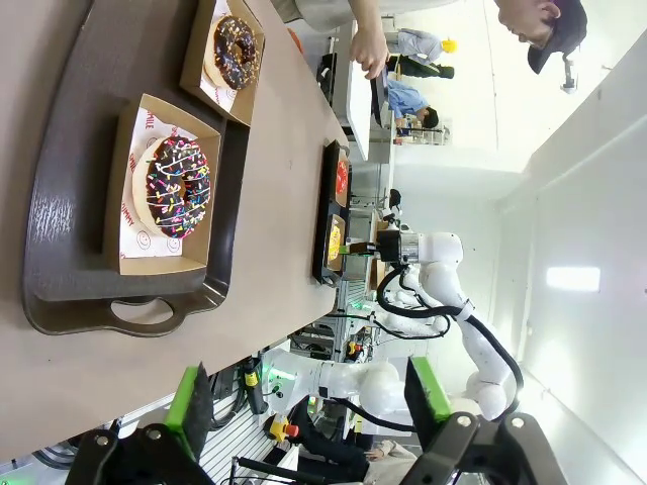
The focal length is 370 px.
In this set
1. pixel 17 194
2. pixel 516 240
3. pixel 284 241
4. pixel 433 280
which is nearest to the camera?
pixel 17 194

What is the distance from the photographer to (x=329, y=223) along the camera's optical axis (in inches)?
37.64

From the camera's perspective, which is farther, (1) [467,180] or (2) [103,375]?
(1) [467,180]

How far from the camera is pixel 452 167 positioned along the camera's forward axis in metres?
4.32

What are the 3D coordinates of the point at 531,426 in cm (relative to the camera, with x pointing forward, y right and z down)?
(8.5, 6.2, 5.1)

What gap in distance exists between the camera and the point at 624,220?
6.266 feet

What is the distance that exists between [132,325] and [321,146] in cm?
75.9

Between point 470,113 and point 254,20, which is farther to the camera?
point 470,113

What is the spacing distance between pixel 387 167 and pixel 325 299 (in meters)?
3.31

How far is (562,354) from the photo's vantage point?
8.831 feet

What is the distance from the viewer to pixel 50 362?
8.78 inches

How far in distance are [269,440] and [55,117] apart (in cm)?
120.6

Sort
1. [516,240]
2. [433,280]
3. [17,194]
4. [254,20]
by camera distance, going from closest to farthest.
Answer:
[17,194] < [254,20] < [433,280] < [516,240]

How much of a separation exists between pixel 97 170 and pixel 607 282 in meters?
2.99

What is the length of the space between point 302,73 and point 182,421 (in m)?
0.80

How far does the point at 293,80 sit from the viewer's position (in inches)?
28.05

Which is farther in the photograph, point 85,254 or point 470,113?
point 470,113

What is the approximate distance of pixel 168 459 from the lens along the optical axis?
82 mm

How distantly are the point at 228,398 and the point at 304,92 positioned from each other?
757 millimetres

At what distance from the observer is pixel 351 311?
282.1 cm

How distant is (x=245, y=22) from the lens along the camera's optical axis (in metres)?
0.41

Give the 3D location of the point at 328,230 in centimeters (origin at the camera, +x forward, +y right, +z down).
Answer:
(96.0, 2.9, -5.0)

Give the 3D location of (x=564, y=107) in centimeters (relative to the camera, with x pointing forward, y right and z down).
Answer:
(380.0, 326.3, -187.5)
